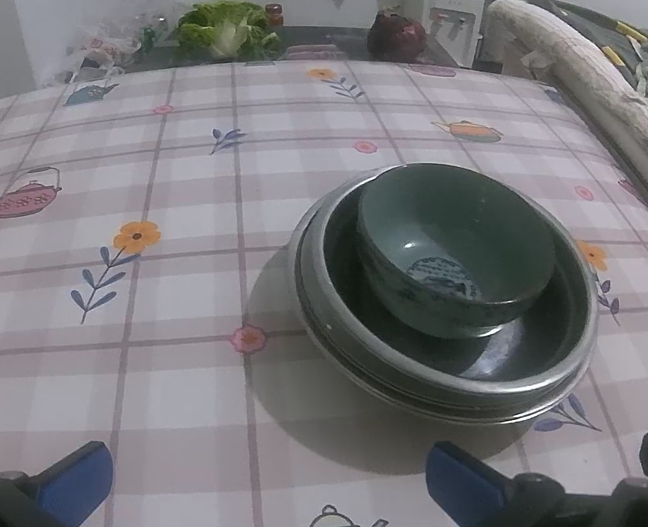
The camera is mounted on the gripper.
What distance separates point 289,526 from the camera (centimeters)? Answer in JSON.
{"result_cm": 20.8}
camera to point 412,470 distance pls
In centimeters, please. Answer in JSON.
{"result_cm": 23.4}
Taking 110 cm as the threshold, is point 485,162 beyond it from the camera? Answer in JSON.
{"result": false}
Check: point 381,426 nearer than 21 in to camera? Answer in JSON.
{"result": true}
